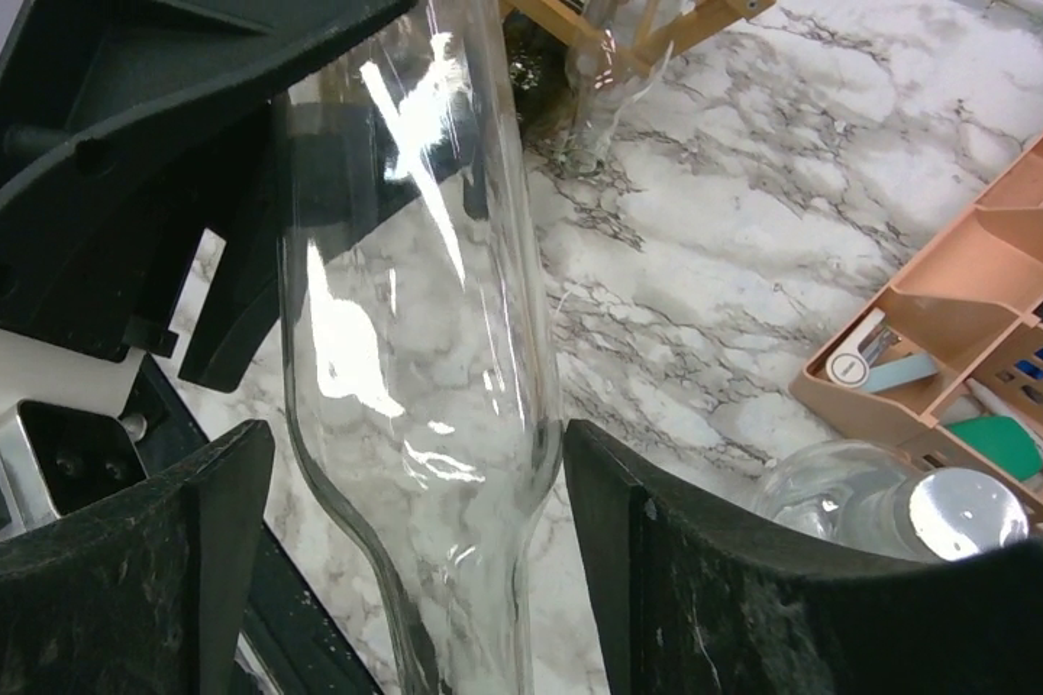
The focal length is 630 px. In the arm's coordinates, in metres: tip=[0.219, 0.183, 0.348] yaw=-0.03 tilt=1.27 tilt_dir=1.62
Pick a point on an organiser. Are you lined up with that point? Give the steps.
Organiser: pixel (965, 303)
Spot straight below the gripper: (420, 431)
Error right in the image ~ 0.255 m
Error up in the image ~ 0.123 m
Image right, in the arm's axes = (cos(yaw), sin(yaw)) = (cos(-0.03), sin(-0.03)) = (1.000, -0.030)
Image up, in the arm's axes = (-sin(yaw), cos(yaw)) = (0.030, 1.000)
Move = error right * image right + error up * image up = 0.255 * (1.000, -0.030) + 0.123 * (0.030, 1.000) = (0.259, 0.115) m
New position = tip + move = (0.219, 0.183) + (0.259, 0.115) = (0.478, 0.298) m
Length of the move = sqrt(0.259**2 + 0.115**2) = 0.283 m
Lined up (within 0.02 m)? 0.283 >= 0.02, so no
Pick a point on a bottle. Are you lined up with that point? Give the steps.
Bottle: pixel (846, 493)
Spot straight below the gripper: (420, 431)
Error right in the image ~ 0.145 m
Error up in the image ~ 0.006 m (as if seen from straight overhead; perspective puts the point's pixel below the landing spot)
Image right, in the arm's axes = (cos(yaw), sin(yaw)) = (cos(-0.03), sin(-0.03)) = (1.000, -0.030)
Image up, in the arm's axes = (-sin(yaw), cos(yaw)) = (0.030, 1.000)
Move = error right * image right + error up * image up = 0.145 * (1.000, -0.030) + 0.006 * (0.030, 1.000) = (0.145, 0.002) m
New position = tip + move = (0.219, 0.183) + (0.145, 0.002) = (0.364, 0.185) m
Length of the move = sqrt(0.145**2 + 0.002**2) = 0.145 m
Lined up (within 0.02 m)? 0.145 >= 0.02, so no
